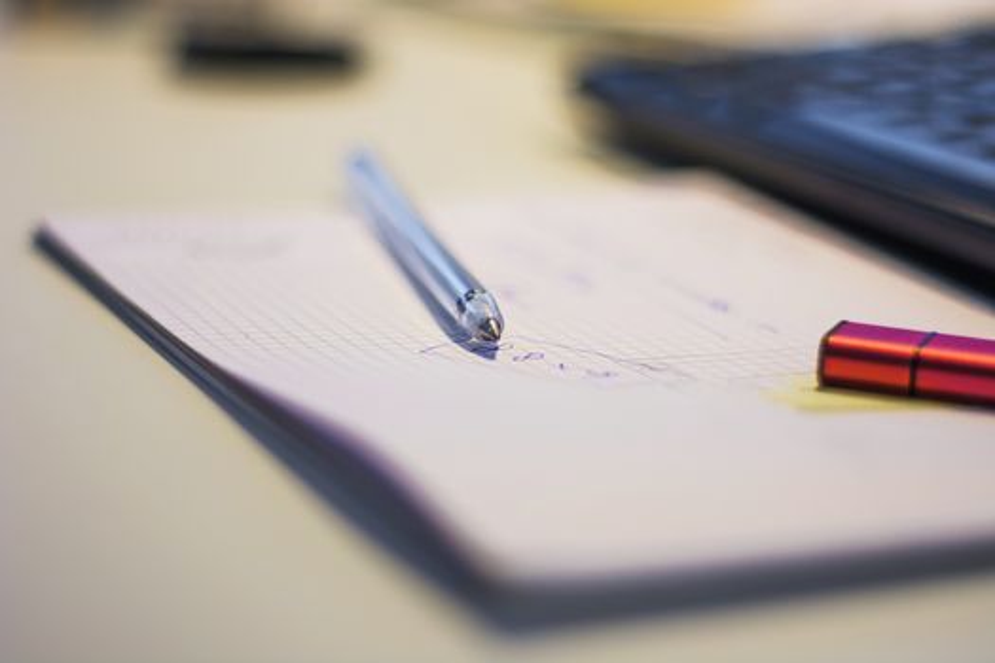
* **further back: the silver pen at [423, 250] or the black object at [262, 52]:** The black object
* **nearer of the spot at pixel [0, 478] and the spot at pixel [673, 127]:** The spot at pixel [0, 478]
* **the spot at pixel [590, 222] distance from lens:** 60 cm
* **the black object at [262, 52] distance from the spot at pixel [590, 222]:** 33 cm
